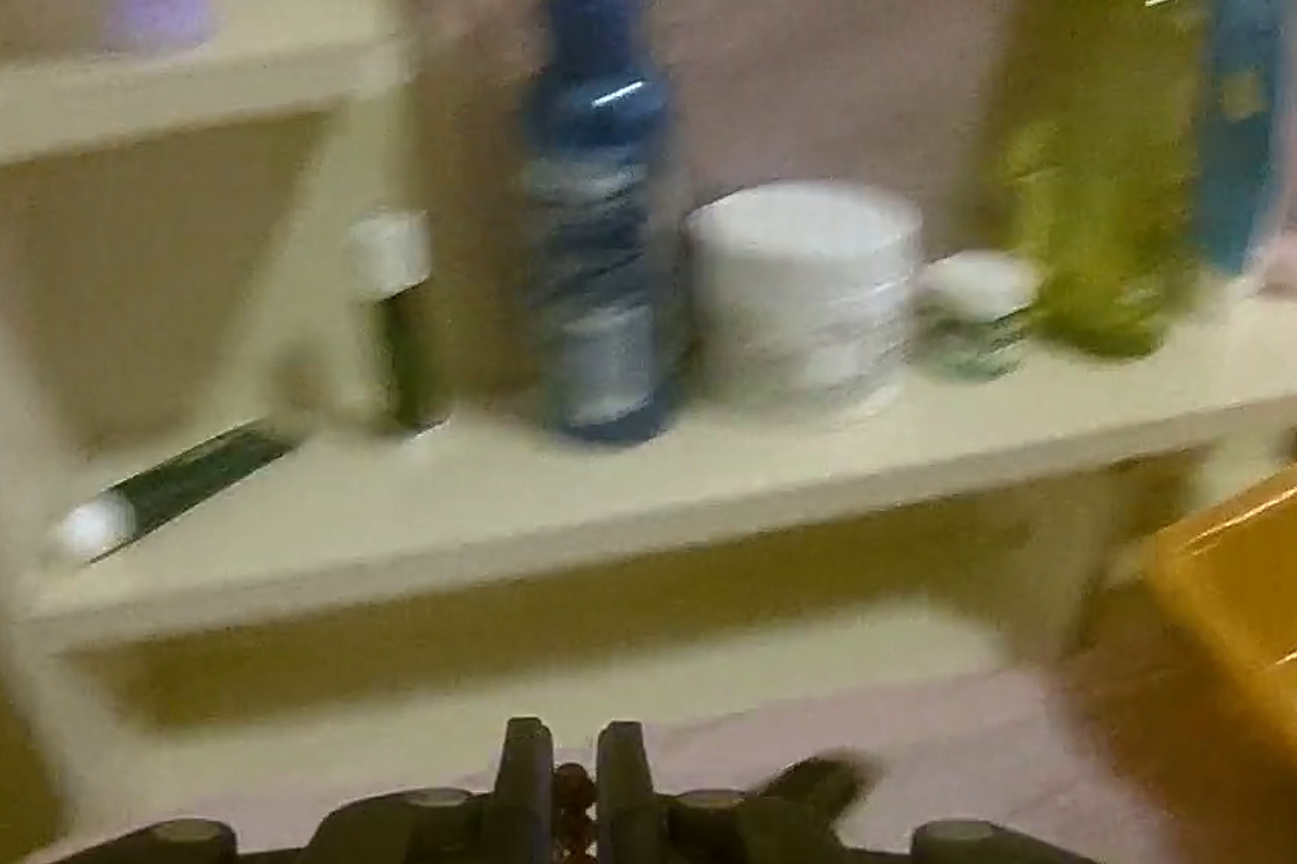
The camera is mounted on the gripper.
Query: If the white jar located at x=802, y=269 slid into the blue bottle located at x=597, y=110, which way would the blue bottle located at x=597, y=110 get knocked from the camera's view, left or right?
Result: Left.
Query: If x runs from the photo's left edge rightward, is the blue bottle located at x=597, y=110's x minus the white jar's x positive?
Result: No.
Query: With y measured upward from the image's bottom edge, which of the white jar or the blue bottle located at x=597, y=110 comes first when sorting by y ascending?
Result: The white jar.
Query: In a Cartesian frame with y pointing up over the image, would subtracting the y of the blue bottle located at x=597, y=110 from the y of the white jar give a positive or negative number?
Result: Negative.
